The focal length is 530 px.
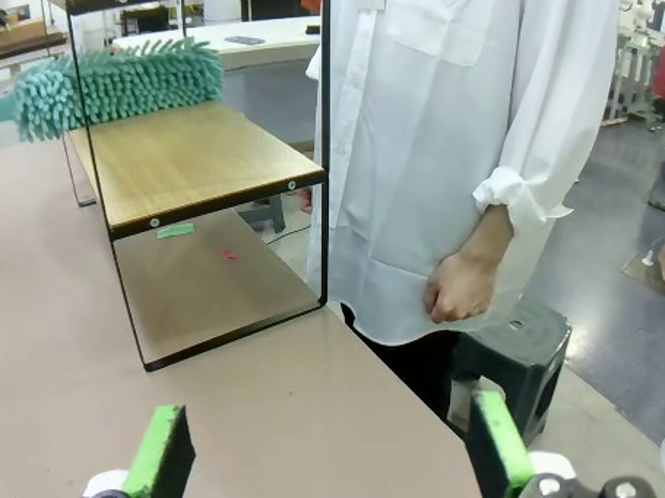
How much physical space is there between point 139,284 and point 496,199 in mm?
420

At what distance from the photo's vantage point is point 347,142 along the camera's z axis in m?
0.666

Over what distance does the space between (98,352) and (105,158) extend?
20.3cm

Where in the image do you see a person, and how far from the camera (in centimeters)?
(483, 85), 54.7 centimeters

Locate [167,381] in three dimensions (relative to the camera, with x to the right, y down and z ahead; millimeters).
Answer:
(-155, 126, 470)

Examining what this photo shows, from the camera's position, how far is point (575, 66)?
1.568 ft

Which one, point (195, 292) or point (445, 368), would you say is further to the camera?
point (445, 368)

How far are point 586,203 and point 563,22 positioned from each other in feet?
7.985

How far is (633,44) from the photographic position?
3.490m

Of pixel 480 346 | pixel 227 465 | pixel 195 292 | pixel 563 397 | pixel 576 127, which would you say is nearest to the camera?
pixel 227 465

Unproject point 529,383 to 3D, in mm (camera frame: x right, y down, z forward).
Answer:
(458, 307, 1132)

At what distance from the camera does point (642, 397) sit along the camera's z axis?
147.9cm

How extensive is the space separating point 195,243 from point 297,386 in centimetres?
28.5

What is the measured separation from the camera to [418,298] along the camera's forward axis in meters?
0.710

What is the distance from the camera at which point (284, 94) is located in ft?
13.280

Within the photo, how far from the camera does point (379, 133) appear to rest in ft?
2.073

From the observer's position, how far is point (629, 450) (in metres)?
1.303

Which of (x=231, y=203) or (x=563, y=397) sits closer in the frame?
(x=231, y=203)
